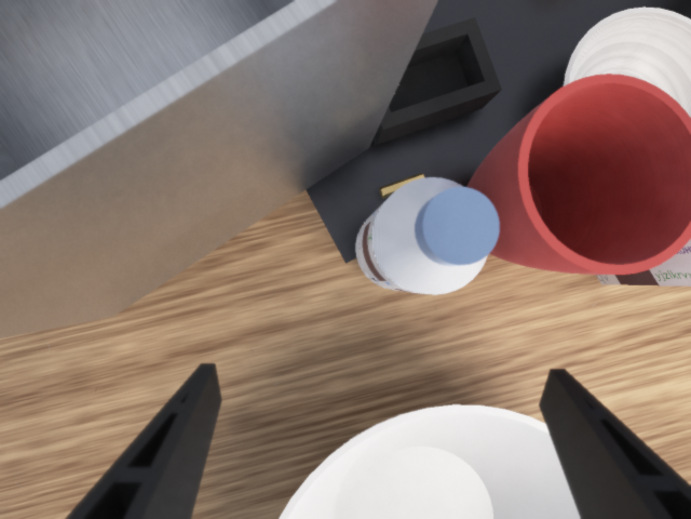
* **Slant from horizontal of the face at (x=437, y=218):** 0°
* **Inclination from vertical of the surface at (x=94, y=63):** 90°
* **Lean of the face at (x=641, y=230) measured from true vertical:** 3°
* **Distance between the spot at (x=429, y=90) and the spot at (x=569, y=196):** 4.3 in
